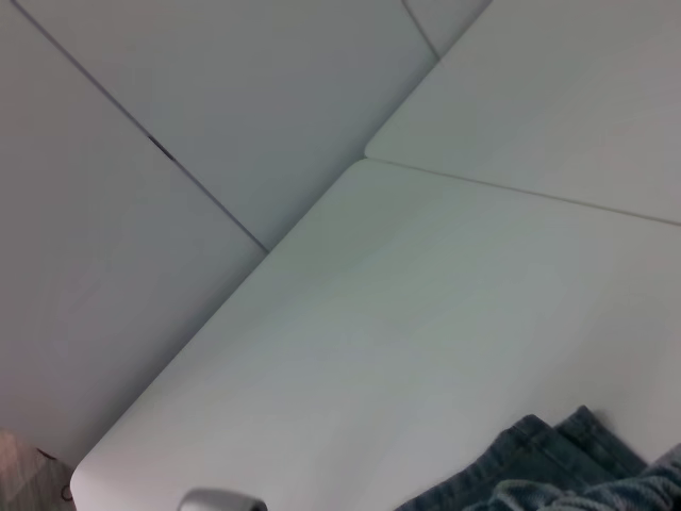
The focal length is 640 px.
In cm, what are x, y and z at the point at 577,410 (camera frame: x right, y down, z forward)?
(16.5, 11.0, 46.6)

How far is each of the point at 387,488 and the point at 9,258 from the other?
1.668 feet

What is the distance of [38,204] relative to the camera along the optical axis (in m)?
0.748

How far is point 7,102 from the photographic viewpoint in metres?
0.701

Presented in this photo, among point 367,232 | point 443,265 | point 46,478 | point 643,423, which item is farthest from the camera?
point 46,478

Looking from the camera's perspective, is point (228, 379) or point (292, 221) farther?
point (292, 221)

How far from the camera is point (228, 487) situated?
647 mm

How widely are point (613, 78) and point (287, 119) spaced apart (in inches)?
16.27

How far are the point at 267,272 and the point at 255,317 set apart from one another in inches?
3.25

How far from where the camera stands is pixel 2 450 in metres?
2.568

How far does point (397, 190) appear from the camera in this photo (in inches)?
32.28

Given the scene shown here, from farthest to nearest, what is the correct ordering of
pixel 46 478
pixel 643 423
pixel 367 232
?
pixel 46 478, pixel 367 232, pixel 643 423

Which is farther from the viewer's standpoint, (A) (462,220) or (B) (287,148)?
(B) (287,148)

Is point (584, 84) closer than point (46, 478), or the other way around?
point (584, 84)

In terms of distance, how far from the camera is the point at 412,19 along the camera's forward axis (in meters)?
0.942

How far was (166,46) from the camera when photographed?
0.774 meters

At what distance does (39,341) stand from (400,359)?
0.459 metres

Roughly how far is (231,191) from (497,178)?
1.187ft

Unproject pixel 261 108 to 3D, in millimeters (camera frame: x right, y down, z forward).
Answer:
(-115, -199, 861)

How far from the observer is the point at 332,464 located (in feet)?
1.911

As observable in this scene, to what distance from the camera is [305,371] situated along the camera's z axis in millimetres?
692

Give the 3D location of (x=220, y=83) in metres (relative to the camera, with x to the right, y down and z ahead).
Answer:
(-0.161, -0.221, 0.823)

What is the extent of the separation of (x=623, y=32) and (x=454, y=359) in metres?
0.442
